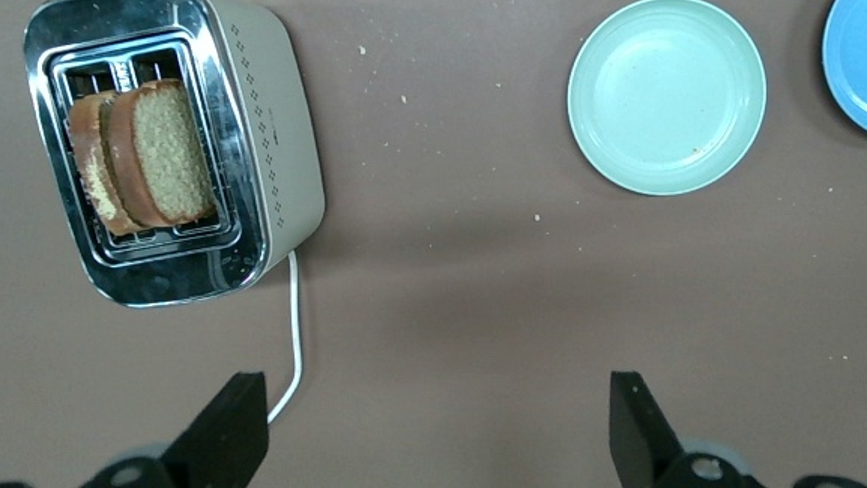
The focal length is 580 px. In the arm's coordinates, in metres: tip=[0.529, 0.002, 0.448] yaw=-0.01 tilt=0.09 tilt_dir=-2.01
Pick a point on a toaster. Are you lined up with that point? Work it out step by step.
Toaster: pixel (119, 33)
Where the gripper would land: (482, 151)
Gap right in the image ≈ -0.260 m
Gap up in the image ≈ 0.117 m
Image right, in the arm's axes = (cos(yaw), sin(yaw)) = (cos(-0.01), sin(-0.01)) = (1.000, -0.010)
Image up, in the arm's axes = (-sin(yaw), cos(yaw)) = (0.010, 1.000)
Move = gap right × image right + gap up × image up = -0.260 × (1.000, -0.010) + 0.117 × (0.010, 1.000) = (-0.259, 0.120) m
Goal = tip + move = (0.529, 0.002) + (-0.259, 0.120) = (0.270, 0.122) m
Distance to move = √((-0.259)² + 0.120²) = 0.285 m
Lined up (within 0.02 m)? 0.285 ≥ 0.02, so no
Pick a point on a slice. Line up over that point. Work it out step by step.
Slice: pixel (160, 165)
Where the gripper would land: (482, 151)
Gap right in the image ≈ -0.224 m
Gap up in the image ≈ 0.023 m, after correcting for the viewing angle (in raw pixels, the point is below the landing spot)
Image right, in the arm's axes = (cos(yaw), sin(yaw)) = (cos(-0.01), sin(-0.01)) = (1.000, -0.010)
Image up, in the arm's axes = (-sin(yaw), cos(yaw)) = (0.010, 1.000)
Move = gap right × image right + gap up × image up = -0.224 × (1.000, -0.010) + 0.023 × (0.010, 1.000) = (-0.224, 0.025) m
Goal = tip + move = (0.529, 0.002) + (-0.224, 0.025) = (0.305, 0.027) m
Distance to move = √((-0.224)² + 0.025²) = 0.225 m
Lined up already (within 0.02 m)? 0.225 ≥ 0.02, so no
